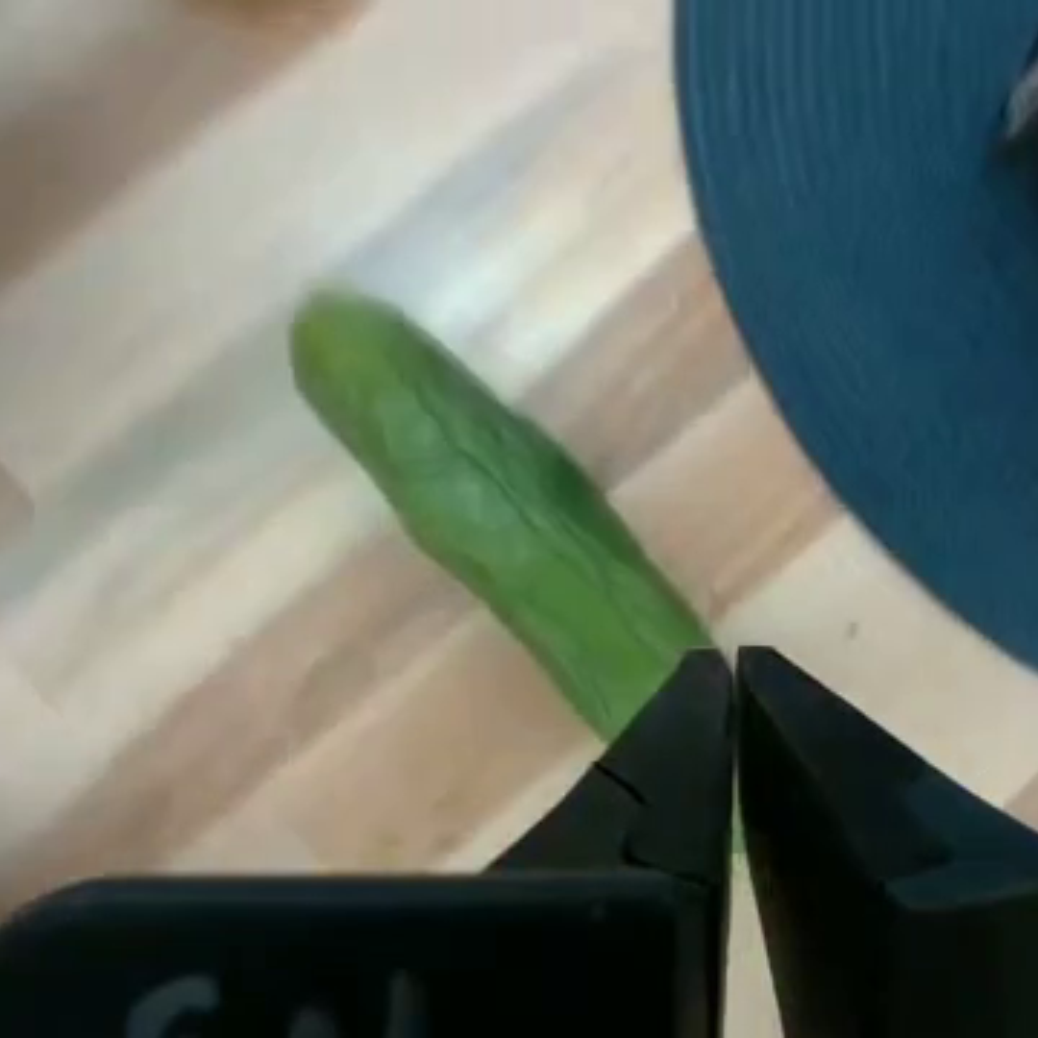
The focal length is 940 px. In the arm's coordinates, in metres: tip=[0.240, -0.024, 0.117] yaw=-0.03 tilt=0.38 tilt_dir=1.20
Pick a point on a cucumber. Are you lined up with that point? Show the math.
Cucumber: pixel (497, 531)
Spot straight below the gripper: (631, 615)
Error right in the image ≈ -0.030 m
Error up in the image ≈ 0.018 m
Image right, in the arm's axes = (cos(yaw), sin(yaw)) = (cos(-0.03), sin(-0.03)) = (1.000, -0.030)
Image up, in the arm's axes = (-sin(yaw), cos(yaw)) = (0.030, 1.000)
Move = error right × image right + error up × image up = -0.030 × (1.000, -0.030) + 0.018 × (0.030, 1.000) = (-0.029, 0.019) m
New position = tip + move = (0.240, -0.024) + (-0.029, 0.019) = (0.211, -0.005) m
Length of the move = √((-0.029)² + 0.019²) = 0.035 m
Lined up (within 0.02 m)? 0.035 ≥ 0.02, so no
